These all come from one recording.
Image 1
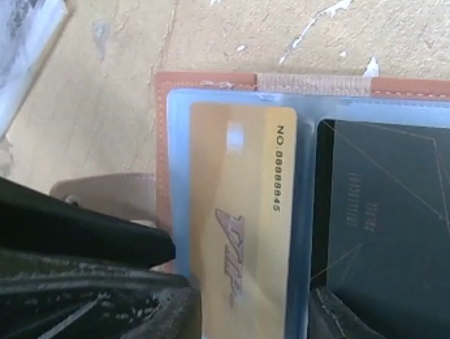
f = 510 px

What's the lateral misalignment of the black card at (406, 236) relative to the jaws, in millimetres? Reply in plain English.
Seen from the wrist camera, the black card at (406, 236) is offset from the fingertips by 38 mm right.
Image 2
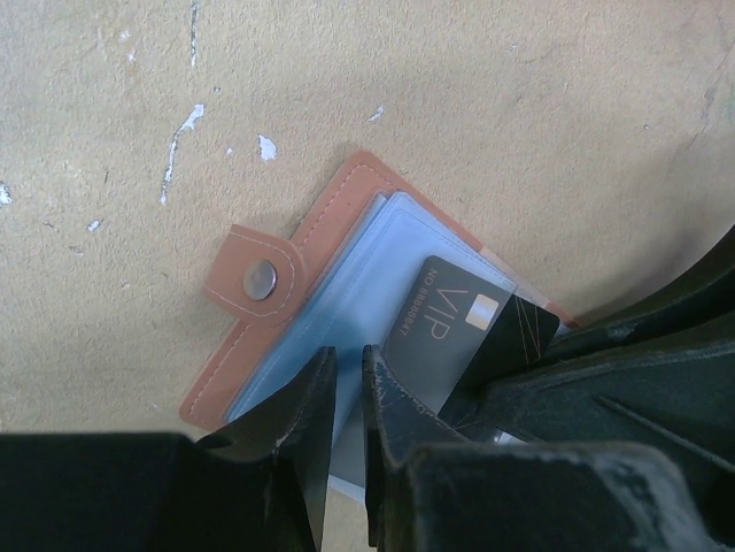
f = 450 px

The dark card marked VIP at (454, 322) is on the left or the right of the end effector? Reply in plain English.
To line up with the dark card marked VIP at (454, 322), the gripper must shift right.
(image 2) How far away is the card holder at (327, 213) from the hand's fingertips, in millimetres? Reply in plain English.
From the fingertips, the distance to the card holder at (327, 213) comes to 47 mm.
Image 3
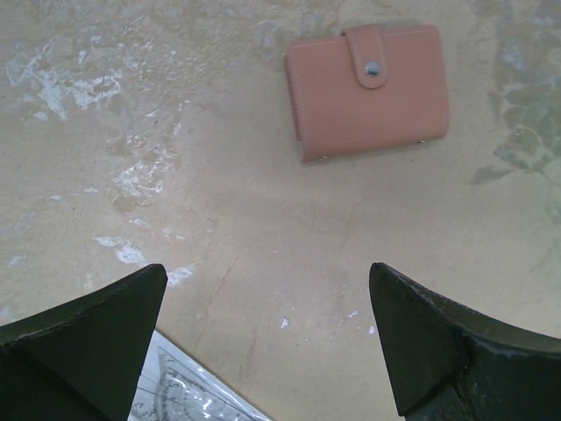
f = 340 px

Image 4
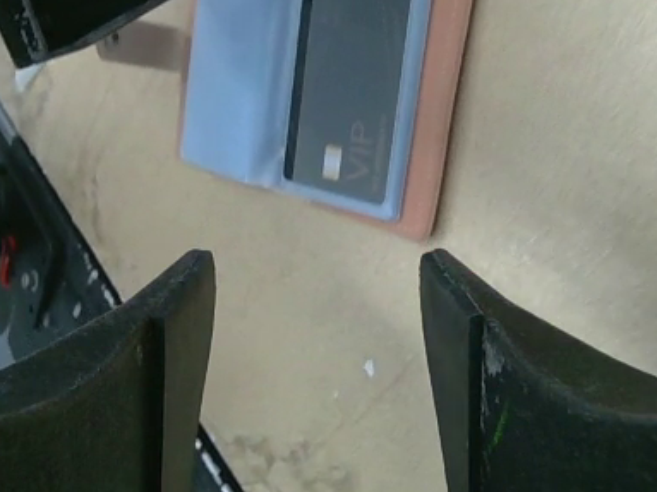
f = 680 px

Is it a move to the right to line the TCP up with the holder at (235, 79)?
nope
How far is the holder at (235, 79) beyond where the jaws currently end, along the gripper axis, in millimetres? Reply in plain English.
The remaining forward travel before the fingers are even with the holder at (235, 79) is 131 mm.
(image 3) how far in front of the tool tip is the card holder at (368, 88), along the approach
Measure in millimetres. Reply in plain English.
The fingertips would draw level with the card holder at (368, 88) after a forward move of 125 mm.
